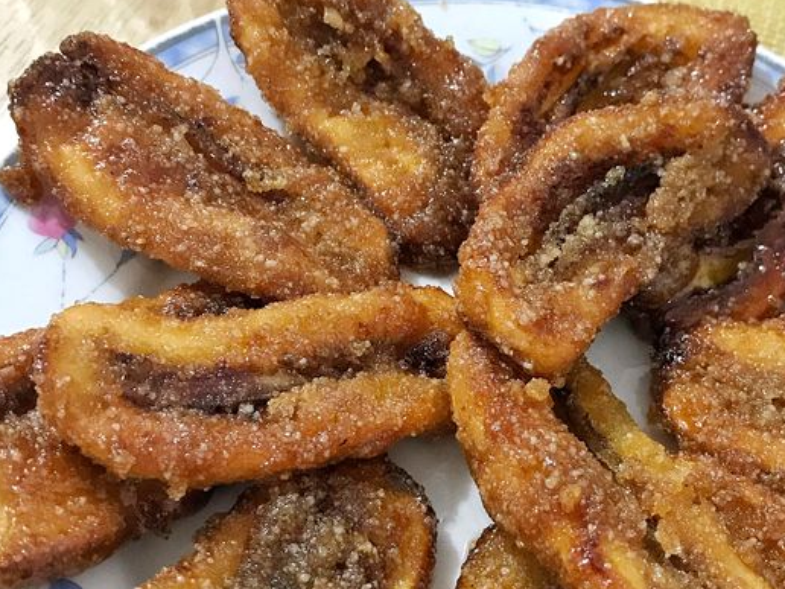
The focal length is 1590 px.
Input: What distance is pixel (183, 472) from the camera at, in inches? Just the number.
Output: 12
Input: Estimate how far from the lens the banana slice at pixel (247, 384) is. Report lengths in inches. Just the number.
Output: 13
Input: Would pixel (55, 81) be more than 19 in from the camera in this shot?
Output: no
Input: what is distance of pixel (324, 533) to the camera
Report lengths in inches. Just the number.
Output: 13
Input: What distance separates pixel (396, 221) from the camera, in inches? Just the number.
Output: 15
